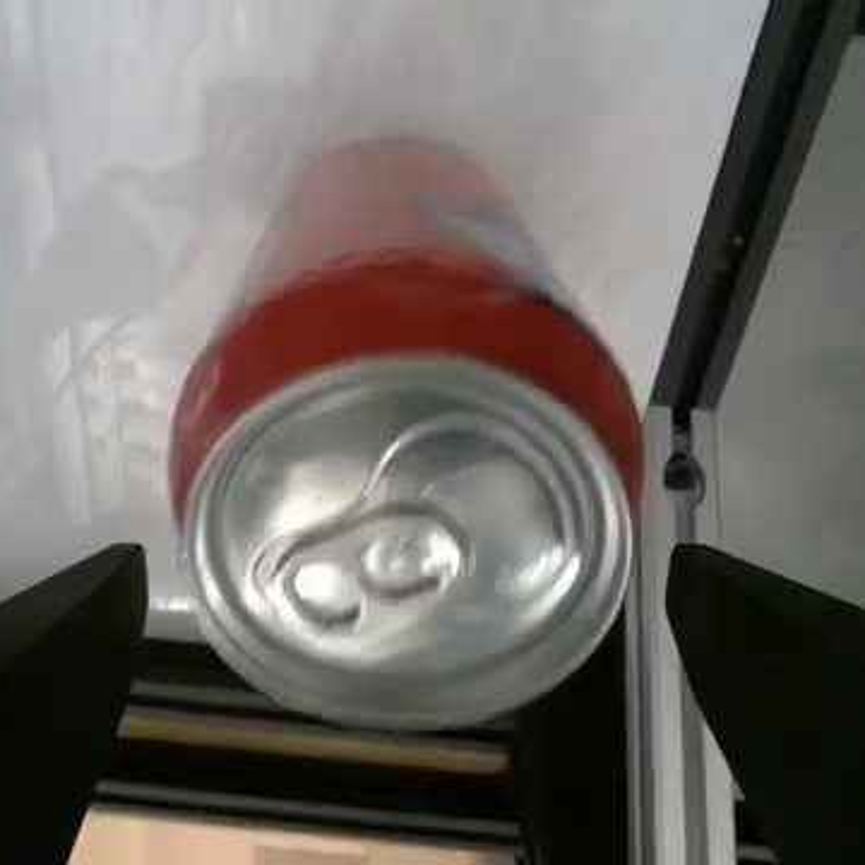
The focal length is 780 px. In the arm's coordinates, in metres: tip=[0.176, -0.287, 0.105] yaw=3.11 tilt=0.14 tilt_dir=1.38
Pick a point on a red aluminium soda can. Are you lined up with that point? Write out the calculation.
Red aluminium soda can: at (404, 472)
Spot straight below the gripper: (400, 575)
Offset right in the image ≈ -0.001 m
Offset up in the image ≈ 0.018 m
Image right, in the arm's axes = (cos(yaw), sin(yaw)) = (cos(3.11), sin(3.11)) = (-1.000, 0.032)
Image up, in the arm's axes = (-sin(yaw), cos(yaw)) = (-0.032, -1.000)
Move = offset right * image right + offset up * image up = -0.001 * (-1.000, 0.032) + 0.018 * (-0.032, -1.000) = (0.000, -0.018) m
New position = tip + move = (0.176, -0.287) + (0.000, -0.018) = (0.176, -0.305) m
Distance to move = sqrt(0.000^2 + (-0.018)^2) = 0.018 m
Lined up (within 0.02 m)? 0.018 < 0.02, so yes
